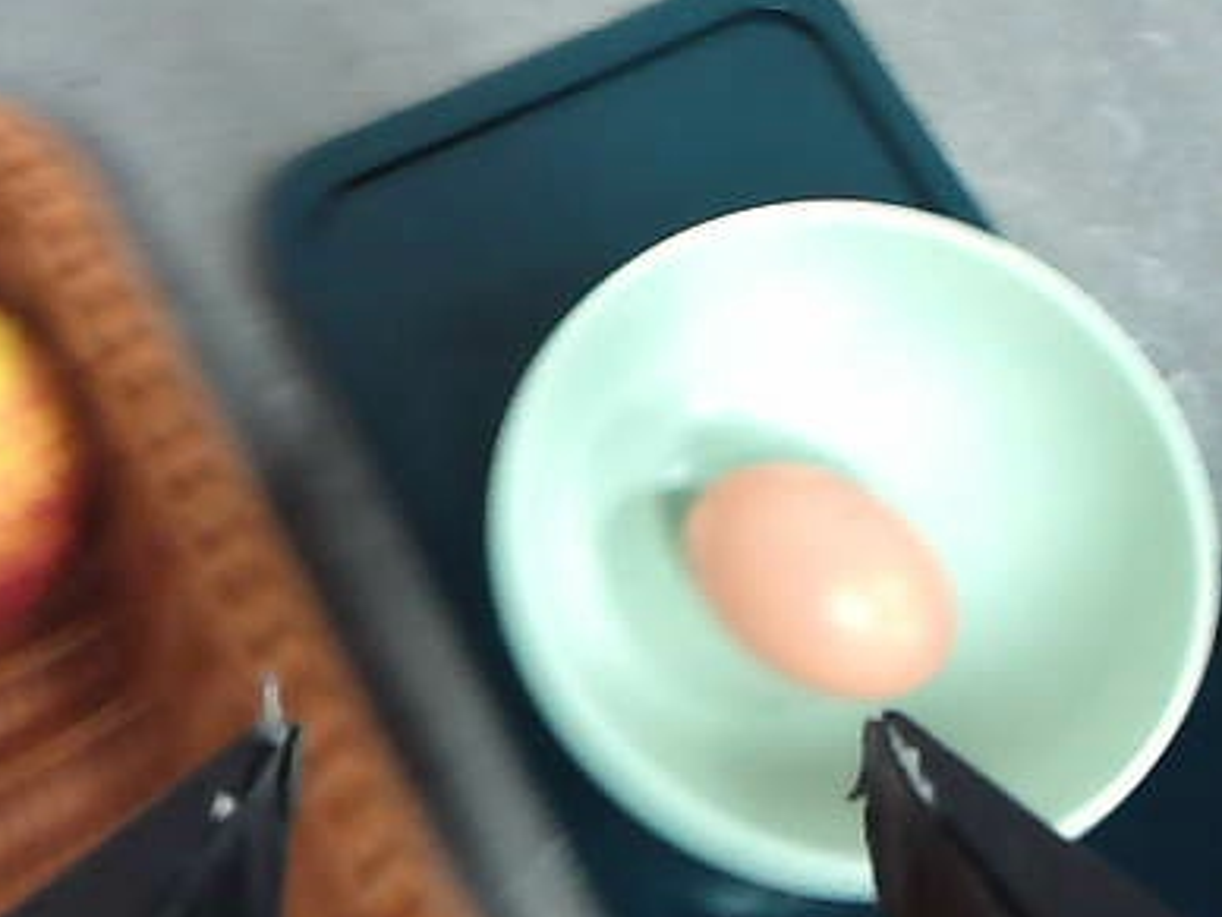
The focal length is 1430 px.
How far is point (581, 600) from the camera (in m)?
0.295
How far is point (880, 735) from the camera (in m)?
0.122
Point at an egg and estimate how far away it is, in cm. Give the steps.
Location: (817, 575)
Opposite edges: (712, 486), (935, 677)
Size in the image = √((935 − 712)² + (677 − 486)²) = 294 px
True size ≈ 6.2 cm
Distance from the camera = focal length × true size / size in the image = 1430 × 6.2 / 294 = 30.2 cm
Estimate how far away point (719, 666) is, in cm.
31.1
